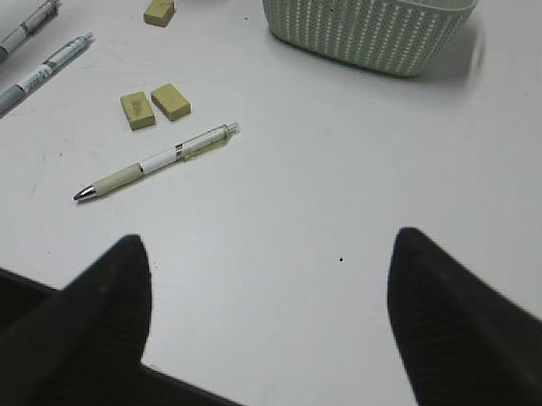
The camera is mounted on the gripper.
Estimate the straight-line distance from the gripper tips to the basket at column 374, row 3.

0.369 meters in a straight line.

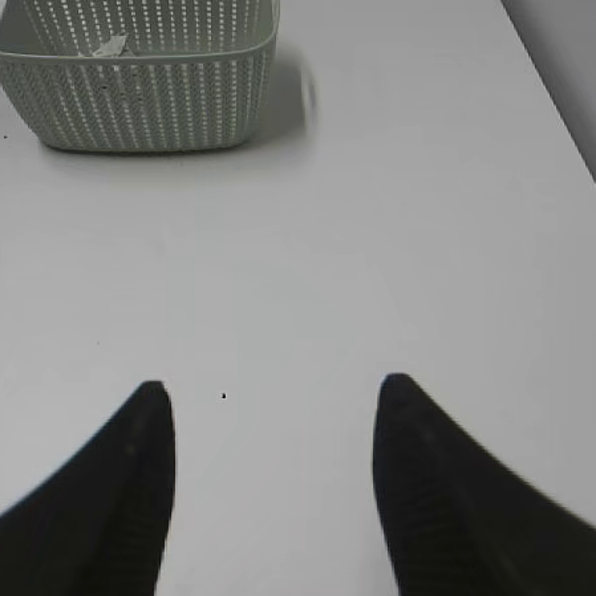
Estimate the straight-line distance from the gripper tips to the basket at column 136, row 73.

0.365 meters in a straight line.

